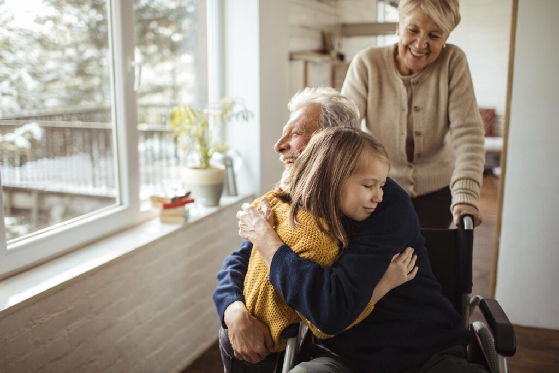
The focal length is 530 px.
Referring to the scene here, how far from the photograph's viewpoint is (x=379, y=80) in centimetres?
200

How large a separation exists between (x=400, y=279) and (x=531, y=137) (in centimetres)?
191

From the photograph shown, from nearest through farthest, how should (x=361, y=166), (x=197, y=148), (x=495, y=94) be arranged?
(x=361, y=166) → (x=197, y=148) → (x=495, y=94)

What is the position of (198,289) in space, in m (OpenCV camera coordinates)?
(-0.39, 0.49, 2.55)

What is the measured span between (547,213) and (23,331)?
2.54 meters

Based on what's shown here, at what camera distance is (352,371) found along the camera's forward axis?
4.38 ft

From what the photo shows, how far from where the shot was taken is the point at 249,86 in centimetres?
295

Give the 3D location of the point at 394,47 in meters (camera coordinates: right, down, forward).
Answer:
(0.44, -0.53, 2.01)

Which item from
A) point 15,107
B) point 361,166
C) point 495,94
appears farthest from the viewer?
point 495,94

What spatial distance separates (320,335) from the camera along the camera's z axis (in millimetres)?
1344

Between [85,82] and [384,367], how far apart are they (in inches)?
62.9

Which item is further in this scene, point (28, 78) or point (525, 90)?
point (525, 90)

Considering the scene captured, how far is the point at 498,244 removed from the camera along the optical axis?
297cm

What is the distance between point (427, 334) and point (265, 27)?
6.82 feet

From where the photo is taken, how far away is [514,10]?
2725 mm

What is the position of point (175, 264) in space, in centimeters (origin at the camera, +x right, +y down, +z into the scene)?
(-46, 34, 234)

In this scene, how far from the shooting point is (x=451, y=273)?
5.37 ft

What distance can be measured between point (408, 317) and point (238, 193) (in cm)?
183

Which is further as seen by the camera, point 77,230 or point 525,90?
point 525,90

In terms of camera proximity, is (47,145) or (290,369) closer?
(290,369)

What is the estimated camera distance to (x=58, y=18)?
6.49 feet

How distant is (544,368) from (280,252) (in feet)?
6.38

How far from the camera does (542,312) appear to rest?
2934 mm
